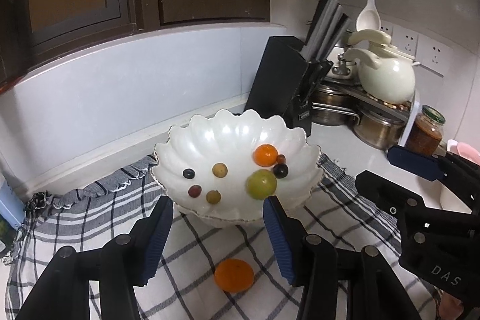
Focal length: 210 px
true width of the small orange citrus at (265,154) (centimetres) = 4.6
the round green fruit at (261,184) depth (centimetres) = 31.0
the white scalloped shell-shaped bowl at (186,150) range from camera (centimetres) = 40.6
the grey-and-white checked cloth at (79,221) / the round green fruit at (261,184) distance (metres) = 0.328
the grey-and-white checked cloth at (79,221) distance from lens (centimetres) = 29.6
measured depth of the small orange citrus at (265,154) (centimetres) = 37.5
